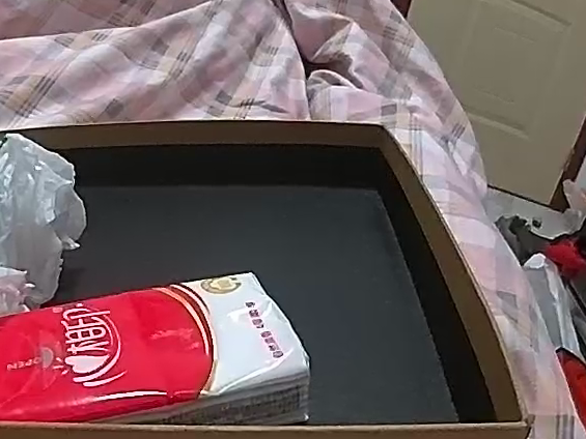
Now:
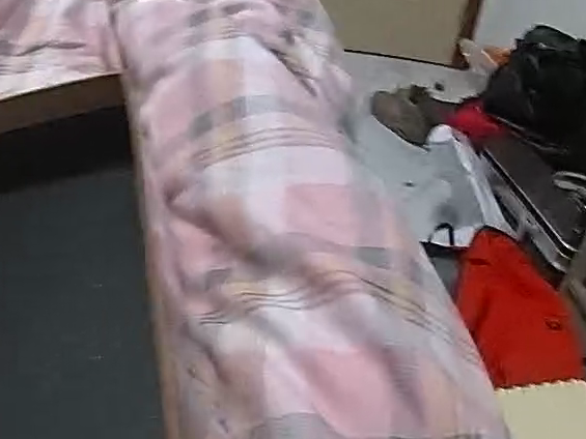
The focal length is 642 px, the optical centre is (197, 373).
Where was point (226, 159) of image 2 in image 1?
hidden
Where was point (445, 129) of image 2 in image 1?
[541, 257]
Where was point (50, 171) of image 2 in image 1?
[318, 179]
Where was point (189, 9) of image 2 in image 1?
[380, 101]
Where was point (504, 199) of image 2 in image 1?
[581, 330]
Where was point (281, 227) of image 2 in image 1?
hidden
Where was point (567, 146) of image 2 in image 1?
out of view
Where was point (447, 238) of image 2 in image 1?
hidden
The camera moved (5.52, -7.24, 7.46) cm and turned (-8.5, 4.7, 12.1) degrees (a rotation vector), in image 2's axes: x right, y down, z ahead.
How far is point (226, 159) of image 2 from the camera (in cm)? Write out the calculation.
Match in image 1: hidden, so can't triangulate
Depth by eye ≈ 27.2 cm
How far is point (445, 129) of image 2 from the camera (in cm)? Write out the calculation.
Match in image 1: (541, 257)
Lens distortion: too large to triangulate
Depth by eye ≈ 97.7 cm
